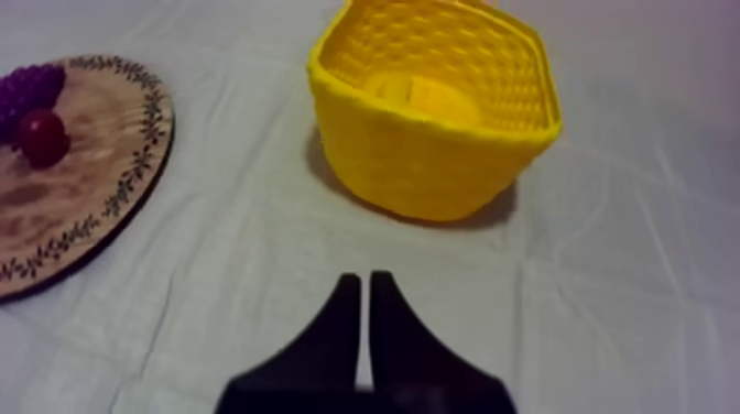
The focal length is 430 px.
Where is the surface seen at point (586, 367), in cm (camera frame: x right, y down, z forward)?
(15.3, 12.0, 28.0)

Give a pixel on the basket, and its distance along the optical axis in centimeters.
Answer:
(441, 165), 26.9 centimeters

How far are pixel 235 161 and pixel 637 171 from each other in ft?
1.428

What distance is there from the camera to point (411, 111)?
243 millimetres

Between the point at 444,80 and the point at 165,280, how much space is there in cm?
33.7

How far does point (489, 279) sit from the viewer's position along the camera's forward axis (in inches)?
12.33

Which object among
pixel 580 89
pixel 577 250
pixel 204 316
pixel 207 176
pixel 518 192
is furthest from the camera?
pixel 580 89

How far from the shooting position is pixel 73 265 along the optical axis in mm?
249

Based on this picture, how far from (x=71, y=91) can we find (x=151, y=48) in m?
0.110

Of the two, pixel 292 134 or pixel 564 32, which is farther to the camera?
pixel 564 32

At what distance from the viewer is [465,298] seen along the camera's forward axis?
29.9 centimetres

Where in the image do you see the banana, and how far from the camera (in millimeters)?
(424, 98), 428 millimeters

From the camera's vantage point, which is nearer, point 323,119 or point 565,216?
point 323,119

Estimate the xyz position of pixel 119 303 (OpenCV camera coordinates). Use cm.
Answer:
(-17.7, 6.4, 24.4)

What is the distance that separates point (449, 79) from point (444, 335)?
0.912ft

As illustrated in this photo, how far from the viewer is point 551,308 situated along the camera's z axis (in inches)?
12.07

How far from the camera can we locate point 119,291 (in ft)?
0.816

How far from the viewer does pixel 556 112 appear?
281 mm

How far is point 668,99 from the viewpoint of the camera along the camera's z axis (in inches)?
22.86
